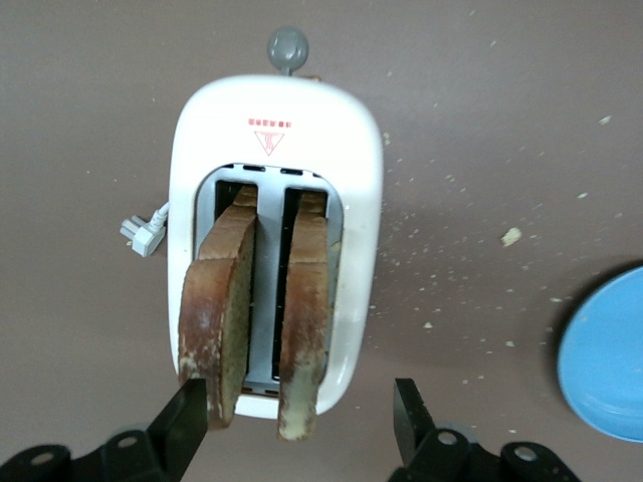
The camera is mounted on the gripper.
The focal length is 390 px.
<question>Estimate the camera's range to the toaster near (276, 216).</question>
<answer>The toaster near (276, 216) is at a depth of 23.2 cm.</answer>
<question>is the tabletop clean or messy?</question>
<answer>messy, scattered with crumbs</answer>
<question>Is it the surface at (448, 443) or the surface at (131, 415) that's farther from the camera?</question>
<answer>Of the surface at (448, 443) and the surface at (131, 415), the camera is farther from the surface at (131, 415).</answer>
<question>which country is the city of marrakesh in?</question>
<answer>morocco</answer>
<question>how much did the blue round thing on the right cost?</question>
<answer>i can't tell its price from a photo.</answer>
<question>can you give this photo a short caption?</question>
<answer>bread sticking out of a white toaster</answer>
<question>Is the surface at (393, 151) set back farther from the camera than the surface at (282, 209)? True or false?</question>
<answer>True.</answer>
